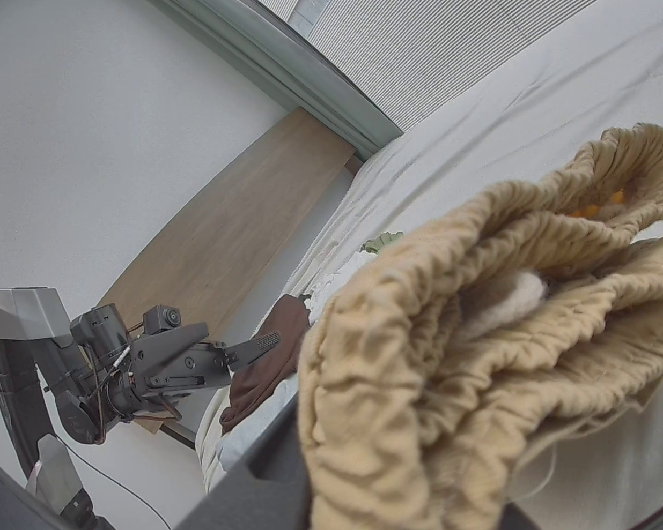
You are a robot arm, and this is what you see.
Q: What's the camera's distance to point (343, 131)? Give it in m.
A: about 1.316 m
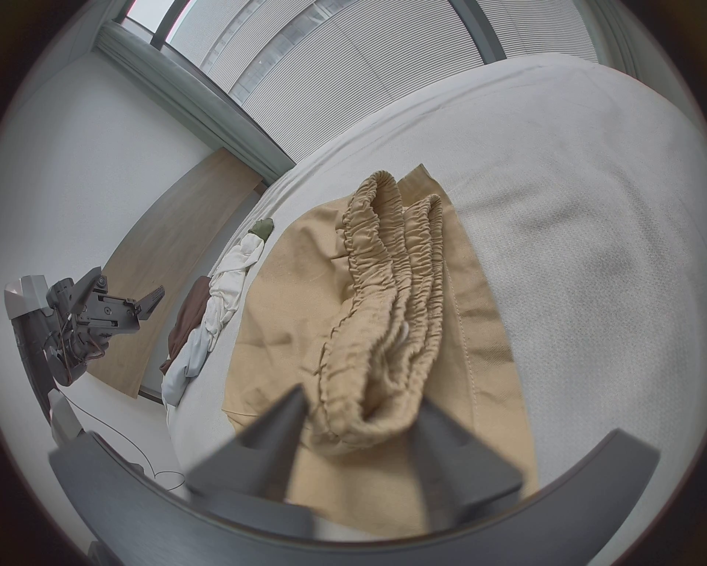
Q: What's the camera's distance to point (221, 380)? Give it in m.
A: about 0.246 m
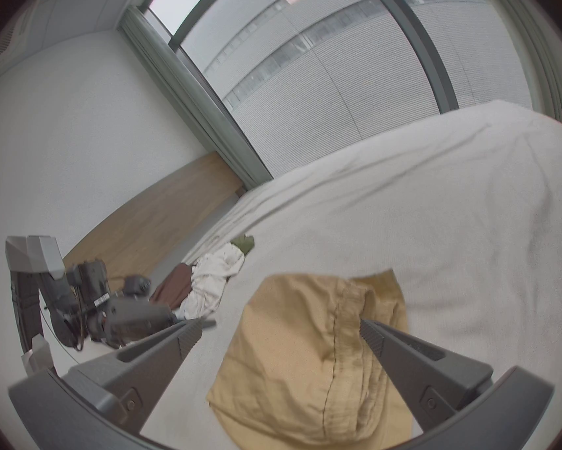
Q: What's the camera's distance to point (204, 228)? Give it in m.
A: about 1.153 m
